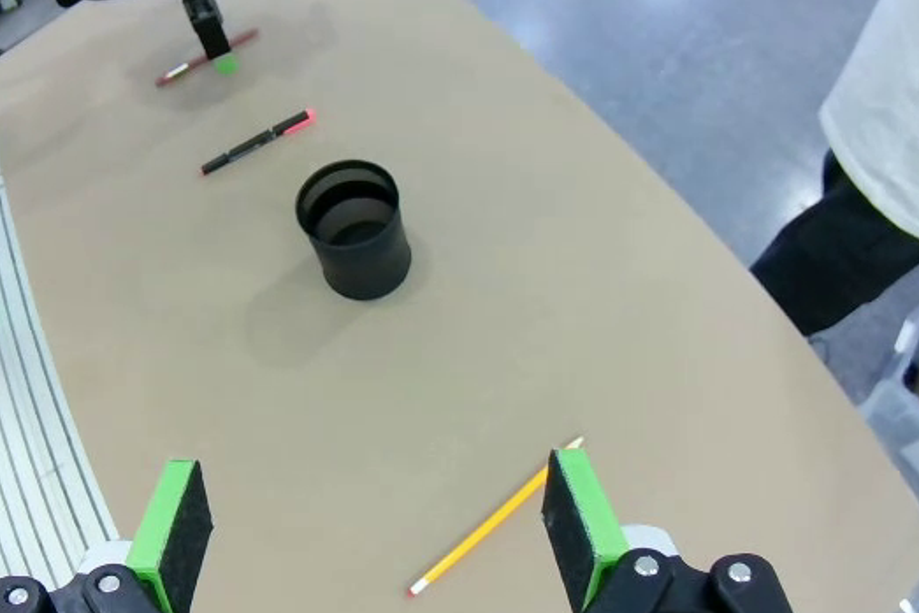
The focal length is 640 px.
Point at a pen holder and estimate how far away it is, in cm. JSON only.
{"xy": [348, 204], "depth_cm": 55.4}
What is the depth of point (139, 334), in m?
0.586
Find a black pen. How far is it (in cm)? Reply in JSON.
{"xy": [301, 120], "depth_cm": 66.0}
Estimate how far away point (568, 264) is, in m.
0.549
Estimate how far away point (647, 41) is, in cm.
186.8
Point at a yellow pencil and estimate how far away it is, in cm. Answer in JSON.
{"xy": [464, 547], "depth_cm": 45.6}
